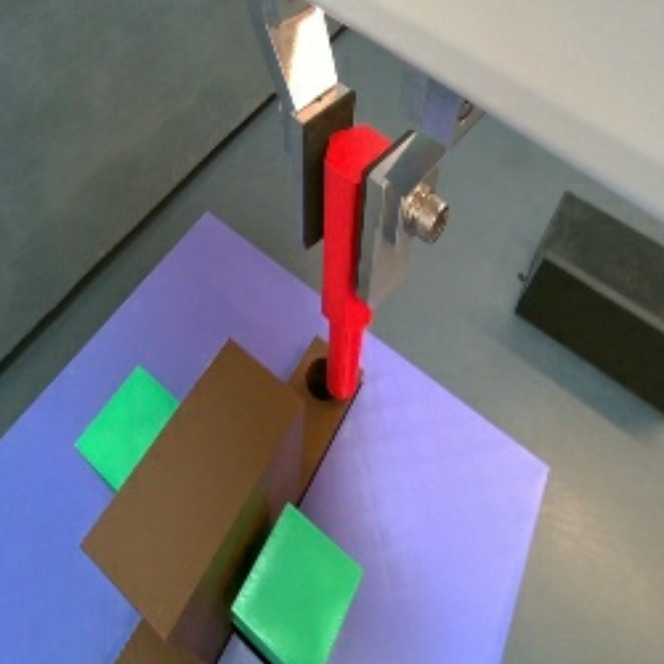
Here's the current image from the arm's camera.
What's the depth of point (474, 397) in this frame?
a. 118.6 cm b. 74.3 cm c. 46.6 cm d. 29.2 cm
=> d
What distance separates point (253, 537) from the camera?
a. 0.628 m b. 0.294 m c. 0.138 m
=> c
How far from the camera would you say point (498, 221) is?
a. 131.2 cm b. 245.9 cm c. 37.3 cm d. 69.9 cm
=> c
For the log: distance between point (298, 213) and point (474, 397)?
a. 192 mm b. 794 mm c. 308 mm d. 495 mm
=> a
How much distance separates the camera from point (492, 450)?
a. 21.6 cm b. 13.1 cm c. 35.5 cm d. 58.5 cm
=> a
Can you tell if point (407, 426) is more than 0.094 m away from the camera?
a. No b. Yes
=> b
